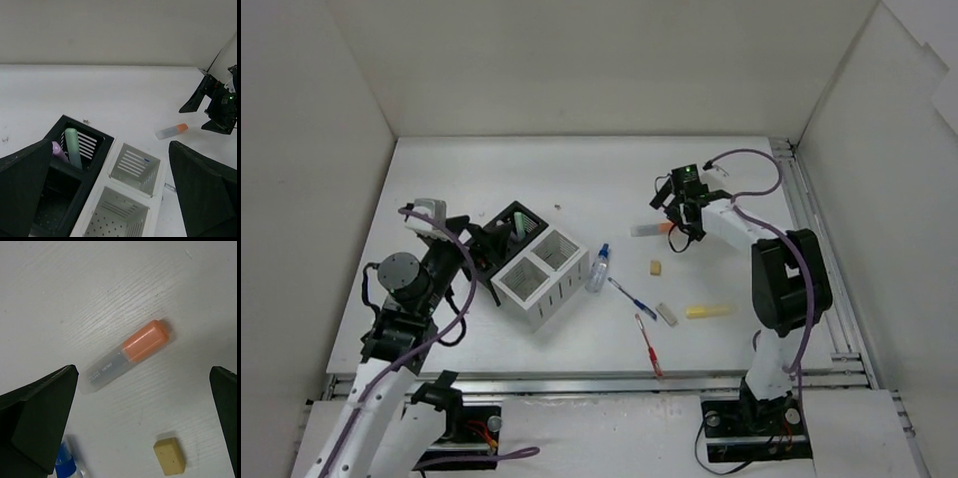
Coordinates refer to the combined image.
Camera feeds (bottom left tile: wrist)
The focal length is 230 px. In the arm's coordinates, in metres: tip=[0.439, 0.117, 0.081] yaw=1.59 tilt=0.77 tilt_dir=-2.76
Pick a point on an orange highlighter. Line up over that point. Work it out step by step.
Orange highlighter: at (127, 354)
Going straight down, the gripper lands at: (168, 350)
Gap right in the picture ≈ -0.035 m
Gap up in the picture ≈ -0.003 m
Picture right, in the arm's axes = (cos(yaw), sin(yaw)) = (cos(1.59), sin(1.59)) = (-0.019, 1.000)
Picture up, in the arm's axes = (-sin(yaw), cos(yaw)) = (-1.000, -0.019)
Move = gap right × picture right + gap up × picture up = -0.035 × (-0.019, 1.000) + (-0.003) × (-1.000, -0.019) = (0.004, -0.035) m
New position = tip + move = (0.439, 0.117) + (0.004, -0.035) = (0.443, 0.082) m
Length of the move = √(0.004² + (-0.035)²) = 0.035 m
Lined up already (within 0.02 m)? 0.035 ≥ 0.02, so no
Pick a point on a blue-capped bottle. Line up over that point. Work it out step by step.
Blue-capped bottle: at (65, 461)
Going straight down, the gripper lands at: (168, 350)
Gap right in the picture ≈ -0.116 m
Gap up in the picture ≈ -0.135 m
Picture right, in the arm's axes = (cos(yaw), sin(yaw)) = (cos(1.59), sin(1.59)) = (-0.019, 1.000)
Picture up, in the arm's axes = (-sin(yaw), cos(yaw)) = (-1.000, -0.019)
Move = gap right × picture right + gap up × picture up = -0.116 × (-0.019, 1.000) + (-0.135) × (-1.000, -0.019) = (0.137, -0.113) m
New position = tip + move = (0.439, 0.117) + (0.137, -0.113) = (0.576, 0.004) m
Length of the move = √(0.137² + (-0.113)²) = 0.178 m
Lined up already (within 0.02 m)? 0.178 ≥ 0.02, so no
